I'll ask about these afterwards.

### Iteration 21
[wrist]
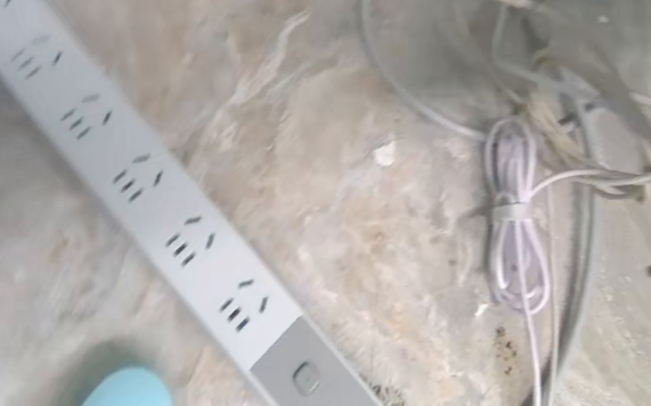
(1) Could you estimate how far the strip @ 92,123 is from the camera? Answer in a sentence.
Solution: I'd say 281 millimetres.

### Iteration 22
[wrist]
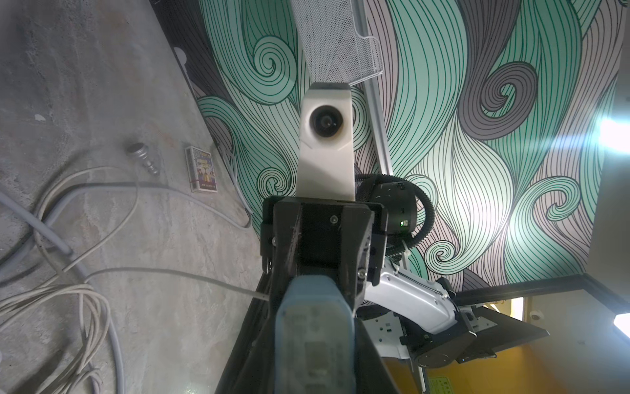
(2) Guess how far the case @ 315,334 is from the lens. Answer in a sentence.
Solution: The camera is 80 millimetres from the case @ 315,334.

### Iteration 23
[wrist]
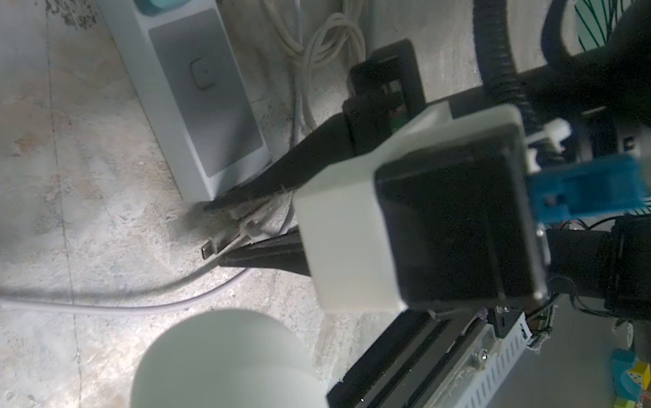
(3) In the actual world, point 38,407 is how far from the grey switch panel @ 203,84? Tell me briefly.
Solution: roughly 157 millimetres
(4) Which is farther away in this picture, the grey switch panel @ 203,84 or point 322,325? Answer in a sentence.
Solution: That would be point 322,325.
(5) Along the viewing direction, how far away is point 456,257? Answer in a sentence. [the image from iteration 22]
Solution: Its depth is about 702 millimetres.
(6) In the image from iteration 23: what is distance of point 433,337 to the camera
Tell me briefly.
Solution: Roughly 372 millimetres from the viewpoint.
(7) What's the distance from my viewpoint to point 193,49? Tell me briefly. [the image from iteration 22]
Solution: Maybe 564 millimetres.
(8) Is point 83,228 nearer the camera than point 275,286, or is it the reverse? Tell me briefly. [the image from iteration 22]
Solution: point 275,286
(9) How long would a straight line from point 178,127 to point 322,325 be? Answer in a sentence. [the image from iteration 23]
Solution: My estimate is 167 millimetres.
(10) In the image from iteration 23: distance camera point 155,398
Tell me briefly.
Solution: Estimated at 66 millimetres.
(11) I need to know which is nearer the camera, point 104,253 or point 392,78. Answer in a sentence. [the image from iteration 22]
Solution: That's point 104,253.
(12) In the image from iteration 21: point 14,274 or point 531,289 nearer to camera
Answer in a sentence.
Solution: The nearer one is point 14,274.
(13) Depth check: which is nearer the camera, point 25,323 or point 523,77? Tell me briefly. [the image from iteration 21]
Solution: Point 25,323, by the look of it.
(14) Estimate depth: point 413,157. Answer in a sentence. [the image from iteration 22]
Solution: The camera is 596 millimetres from point 413,157.
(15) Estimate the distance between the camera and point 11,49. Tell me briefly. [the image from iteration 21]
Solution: Somewhere near 280 millimetres.
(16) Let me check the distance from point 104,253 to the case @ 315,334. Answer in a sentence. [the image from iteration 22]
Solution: It comes to 334 millimetres.
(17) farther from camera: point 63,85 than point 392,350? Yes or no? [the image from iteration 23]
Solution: No
